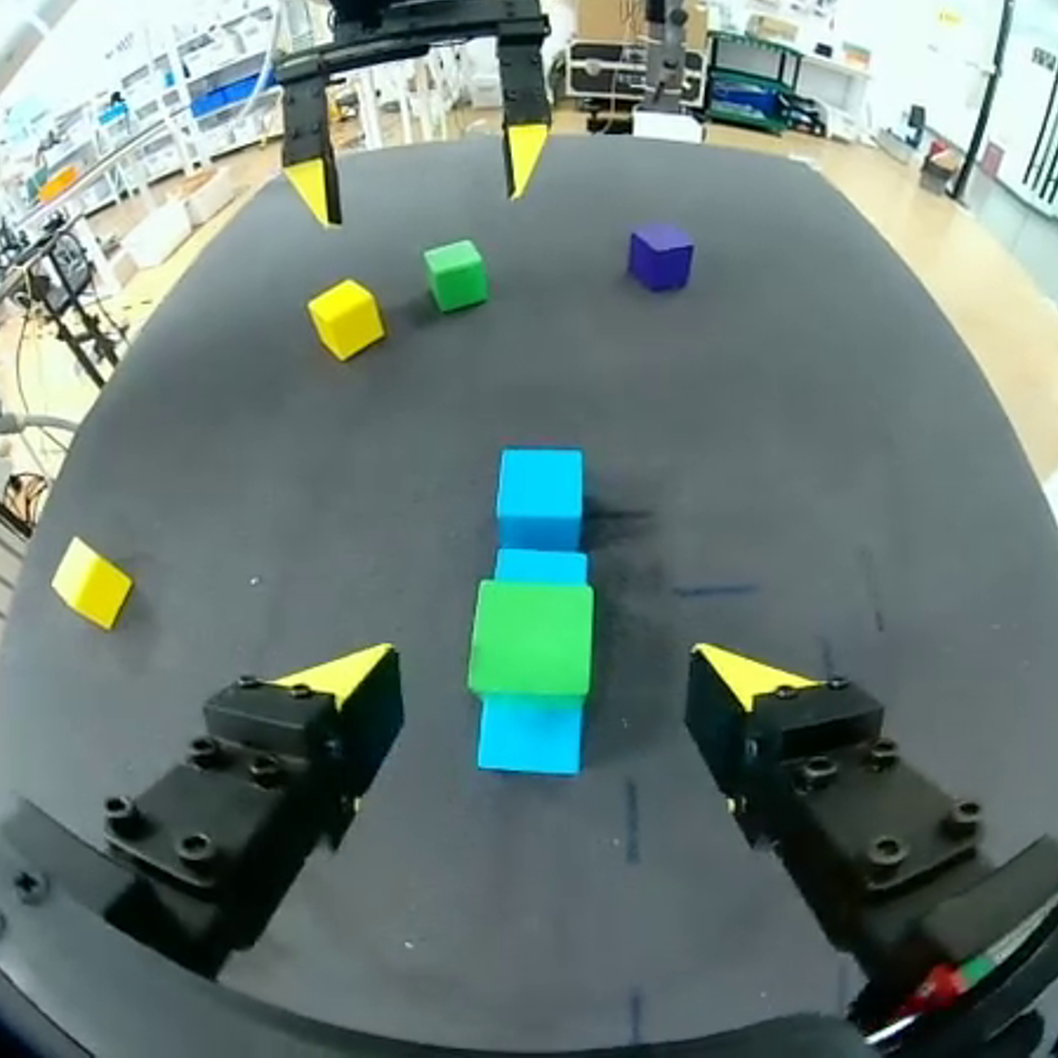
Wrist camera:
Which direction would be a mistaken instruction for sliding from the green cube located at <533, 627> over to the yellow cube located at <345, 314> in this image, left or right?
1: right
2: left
1
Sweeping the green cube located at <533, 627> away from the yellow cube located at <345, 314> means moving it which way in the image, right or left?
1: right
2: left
1
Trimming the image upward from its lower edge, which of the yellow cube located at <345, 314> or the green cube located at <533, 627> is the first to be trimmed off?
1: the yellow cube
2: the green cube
2
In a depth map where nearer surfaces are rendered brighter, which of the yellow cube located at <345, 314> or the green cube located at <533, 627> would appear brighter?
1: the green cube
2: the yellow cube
1
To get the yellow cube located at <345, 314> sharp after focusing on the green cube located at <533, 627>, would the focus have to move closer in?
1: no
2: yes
1
